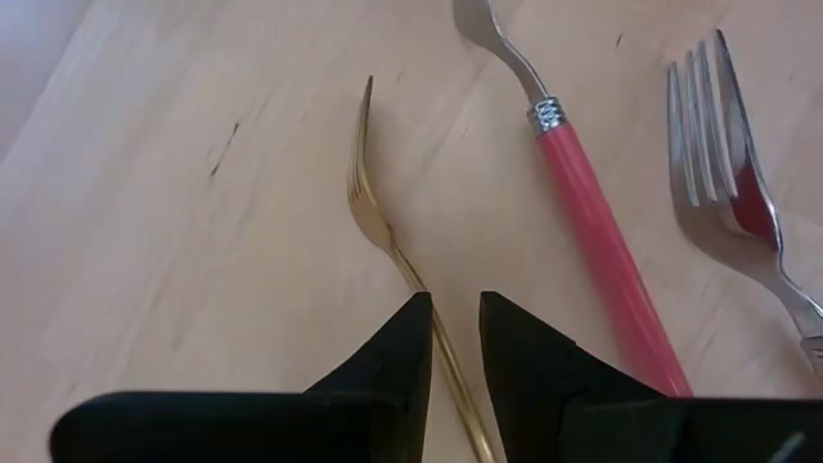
If the red-handled utensil seen at (650, 358) switched sides relative to the gripper, would it end up on the camera's right? no
Ranked by vertical place in the image, with rank 1 nearest the top edge, which of the gold fork seen at (376, 226) or the thin gold utensil handle seen at (467, 409) has the higher-numbered rank? the thin gold utensil handle
Between the red-handled utensil seen at (650, 358) and the thin gold utensil handle seen at (467, 409), which has the smaller pixel column number, counting from the image's left edge: the thin gold utensil handle seen at (467, 409) or the red-handled utensil seen at (650, 358)? the thin gold utensil handle
